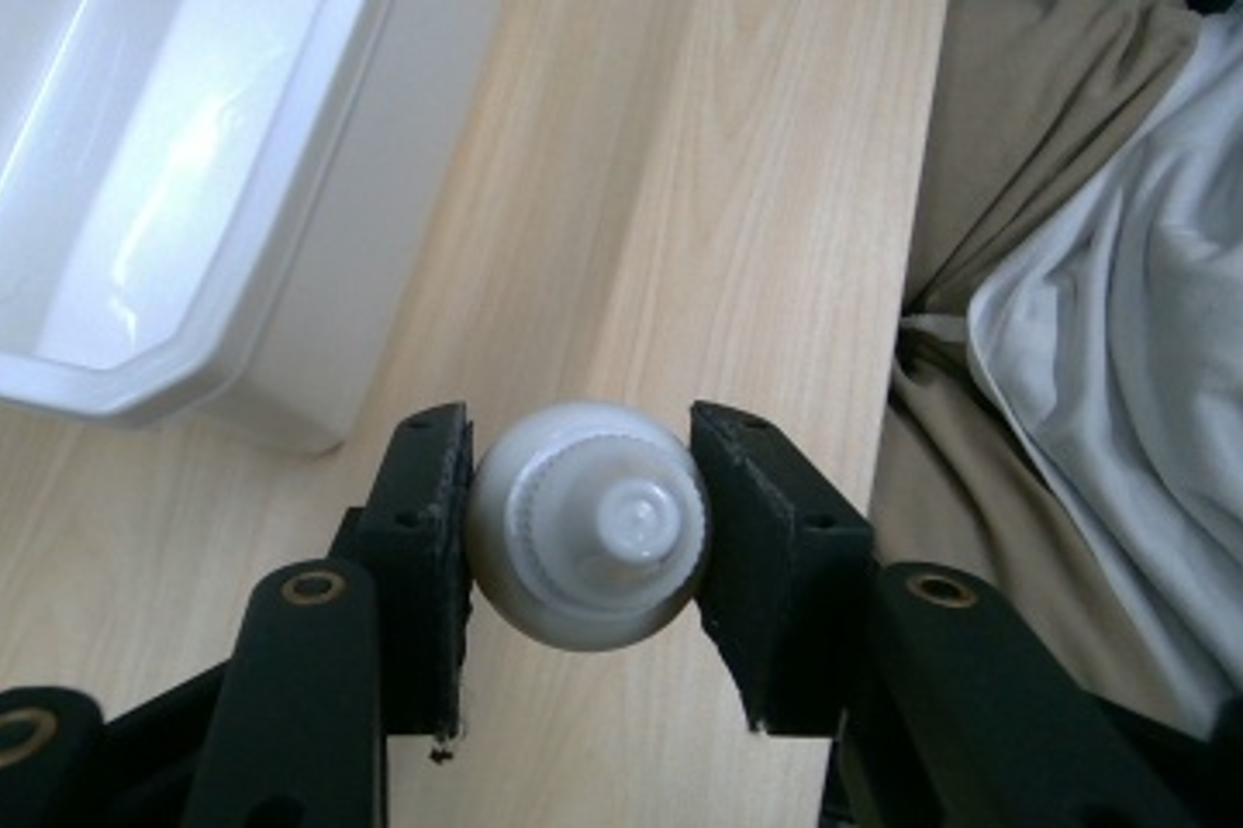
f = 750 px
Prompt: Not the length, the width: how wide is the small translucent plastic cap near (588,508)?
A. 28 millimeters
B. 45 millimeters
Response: A

